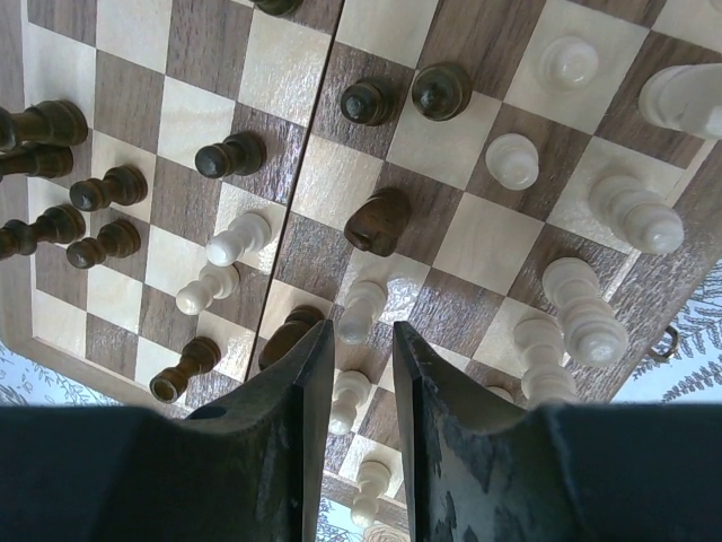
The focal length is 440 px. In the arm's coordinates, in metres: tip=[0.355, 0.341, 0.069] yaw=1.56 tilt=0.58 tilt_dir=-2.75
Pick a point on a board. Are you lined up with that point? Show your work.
Board: pixel (199, 72)
Spot straight below the gripper: (360, 333)
Gap right in the image ~ -0.066 m
Gap up in the image ~ 0.084 m
Image right, in the arm's axes = (cos(yaw), sin(yaw)) = (cos(1.56), sin(1.56)) = (0.011, 1.000)
Image up, in the arm's axes = (-sin(yaw), cos(yaw)) = (-1.000, 0.011)
Move = gap right * image right + gap up * image up = -0.066 * (0.011, 1.000) + 0.084 * (-1.000, 0.011) = (-0.085, -0.065) m
Goal = tip + move = (0.355, 0.341) + (-0.085, -0.065) = (0.270, 0.276) m
Distance to move = sqrt((-0.085)**2 + (-0.065)**2) = 0.107 m
Lined up (within 0.02 m)? 0.107 >= 0.02, so no
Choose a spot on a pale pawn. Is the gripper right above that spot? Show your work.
Pale pawn: pixel (217, 282)
Spot straight below the gripper: (360, 333)
Gap right in the image ~ -0.064 m
Gap up in the image ~ 0.006 m
Image right, in the arm's axes = (cos(yaw), sin(yaw)) = (cos(1.56), sin(1.56)) = (0.011, 1.000)
Image up, in the arm's axes = (-sin(yaw), cos(yaw)) = (-1.000, 0.011)
Move = gap right * image right + gap up * image up = -0.064 * (0.011, 1.000) + 0.006 * (-1.000, 0.011) = (-0.007, -0.064) m
Goal = tip + move = (0.355, 0.341) + (-0.007, -0.064) = (0.348, 0.277) m
Distance to move = sqrt((-0.007)**2 + (-0.064)**2) = 0.064 m
Lined up (within 0.02 m)? 0.064 >= 0.02, so no
